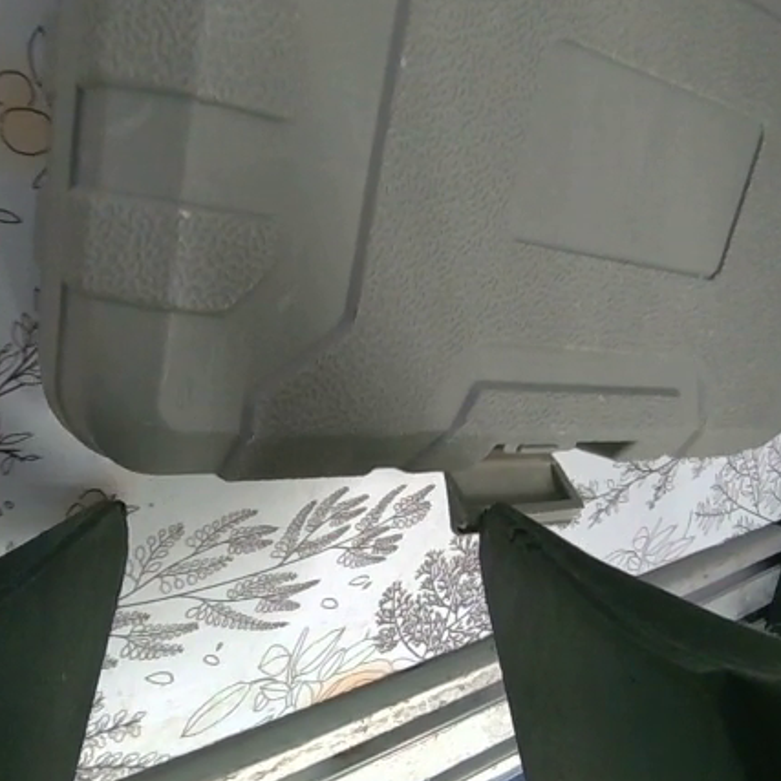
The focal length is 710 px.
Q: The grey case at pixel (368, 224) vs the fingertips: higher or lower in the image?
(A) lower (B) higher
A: B
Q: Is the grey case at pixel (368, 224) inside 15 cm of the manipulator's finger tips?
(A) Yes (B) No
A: A
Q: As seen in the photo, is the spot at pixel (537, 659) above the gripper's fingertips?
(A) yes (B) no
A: B
